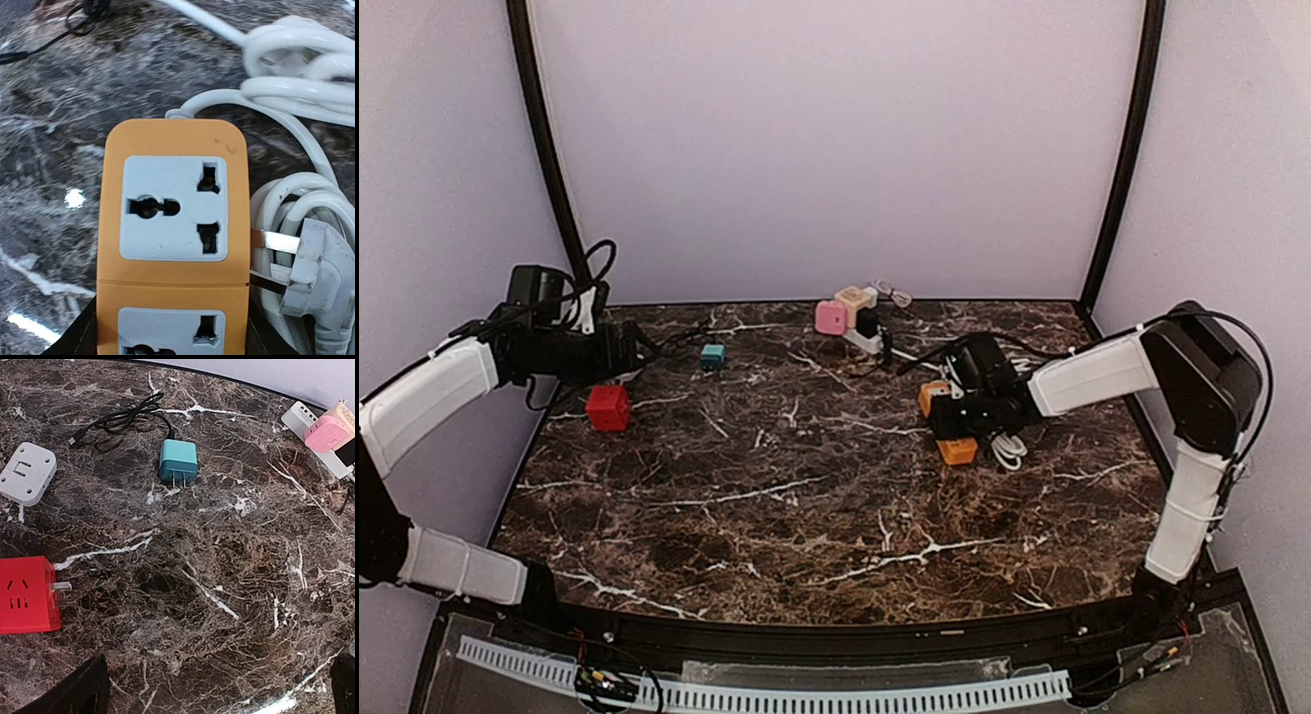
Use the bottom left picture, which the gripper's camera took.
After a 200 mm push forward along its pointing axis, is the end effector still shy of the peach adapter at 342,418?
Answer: yes
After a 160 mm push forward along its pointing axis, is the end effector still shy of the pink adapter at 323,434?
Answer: yes
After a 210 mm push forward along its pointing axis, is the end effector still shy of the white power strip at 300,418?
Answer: yes
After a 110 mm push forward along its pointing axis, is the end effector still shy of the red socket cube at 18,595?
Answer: no
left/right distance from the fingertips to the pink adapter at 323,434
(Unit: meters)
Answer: right 0.160
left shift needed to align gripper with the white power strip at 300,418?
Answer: no
